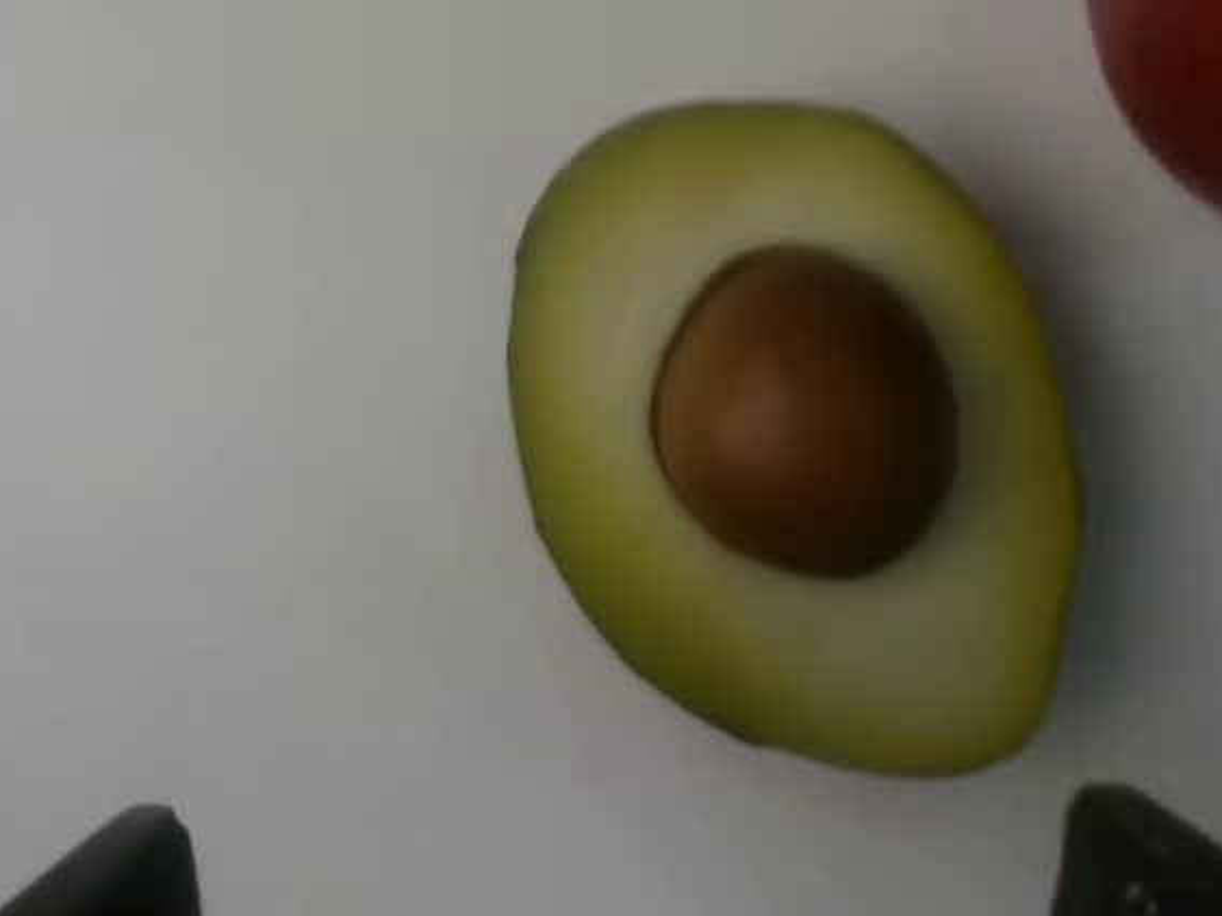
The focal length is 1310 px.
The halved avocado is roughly 2.8 inches across.
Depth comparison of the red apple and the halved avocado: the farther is the halved avocado.
